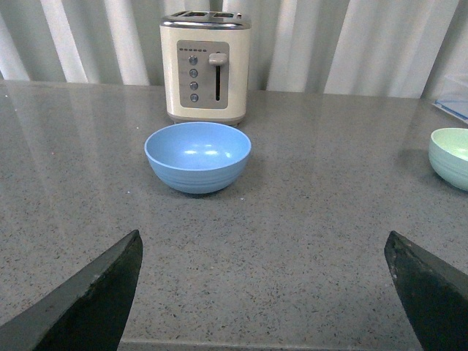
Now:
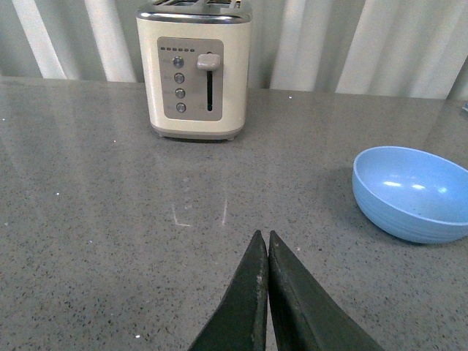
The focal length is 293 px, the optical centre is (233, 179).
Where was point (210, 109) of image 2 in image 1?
[218, 99]
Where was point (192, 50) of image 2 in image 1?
[204, 50]
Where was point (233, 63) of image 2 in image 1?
[237, 60]
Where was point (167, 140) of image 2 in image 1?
hidden
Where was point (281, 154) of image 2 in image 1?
[276, 137]
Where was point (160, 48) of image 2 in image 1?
[179, 49]
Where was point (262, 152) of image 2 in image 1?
[260, 135]
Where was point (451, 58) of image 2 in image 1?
[421, 63]
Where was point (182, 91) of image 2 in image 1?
[195, 84]
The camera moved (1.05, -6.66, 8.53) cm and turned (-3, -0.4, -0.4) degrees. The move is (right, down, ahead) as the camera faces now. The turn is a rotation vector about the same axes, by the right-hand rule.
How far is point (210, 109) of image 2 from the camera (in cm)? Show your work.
Match in image 1: (218, 99)
Lens distortion: small
Corrected for the turn = (218, 99) rotated by (3, 0.4, 0.4) degrees = (220, 82)
Disparity in y = 82 - 109 = -27 px
Pixels from centre = 82 - 179 = -97 px
Depth = (focal length · move down - pixels from centre · move ahead) / disparity = (293 · (-6.66) - (-97) · 8.53) / (-27) = (-1951.38 - (-827.41)) / (-27) = -1123.97 / (-27) = 41.6 cm
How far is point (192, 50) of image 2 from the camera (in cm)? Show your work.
Match in image 1: (204, 50)
Lens distortion: small
Corrected for the turn = (204, 50) rotated by (3, 0.4, 0.4) degrees = (206, 31)
Disparity in y = 31 - 50 = -19 px
Pixels from centre = 31 - 179 = -148 px
Depth = (focal length · move down - pixels from centre · move ahead) / disparity = (293 · (-6.66) - (-148) · 8.53) / (-19) = (-1951.38 - (-1262.44)) / (-19) = -688.94 / (-19) = 36.3 cm
